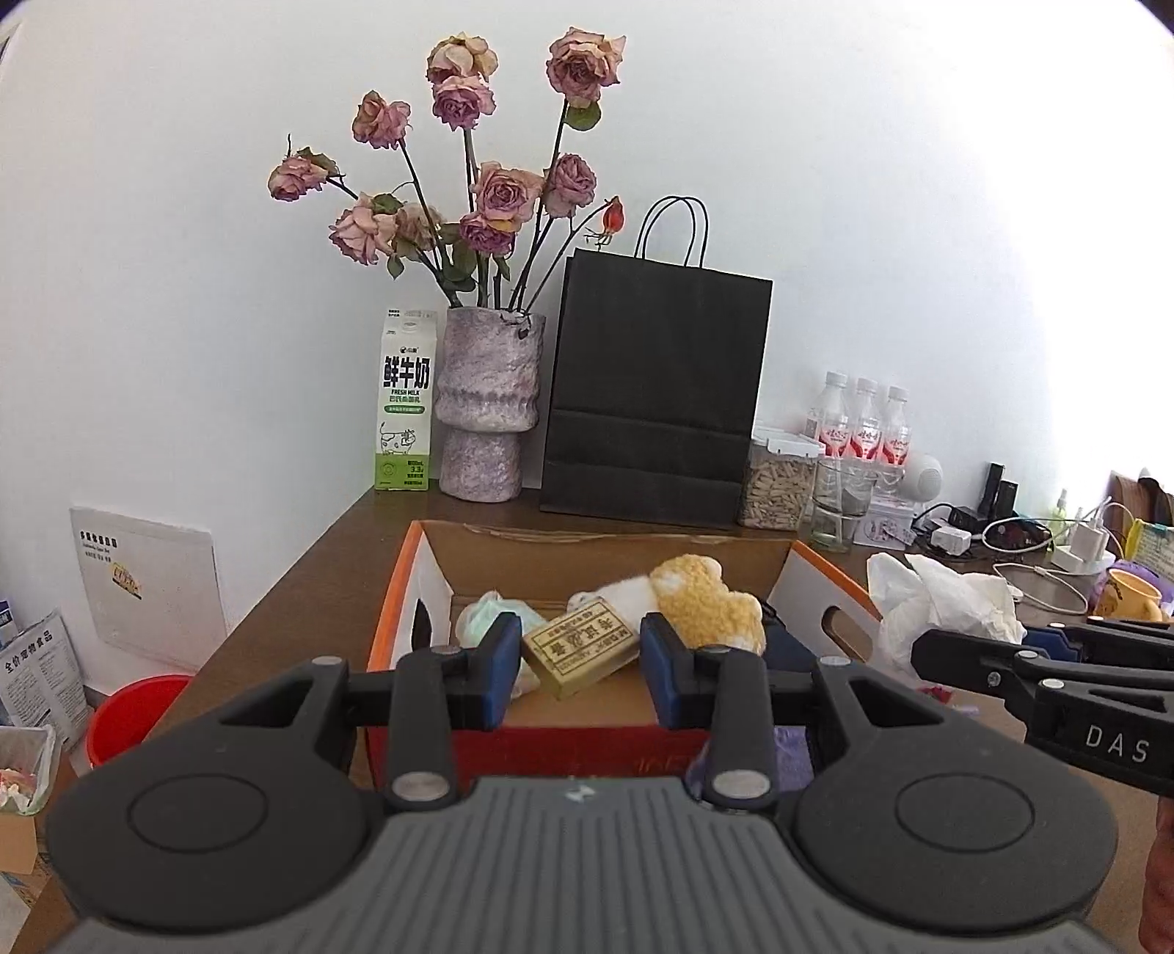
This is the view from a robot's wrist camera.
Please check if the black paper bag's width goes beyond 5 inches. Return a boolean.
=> true
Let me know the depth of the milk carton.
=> 26.0 inches
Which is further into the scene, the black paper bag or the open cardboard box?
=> the black paper bag
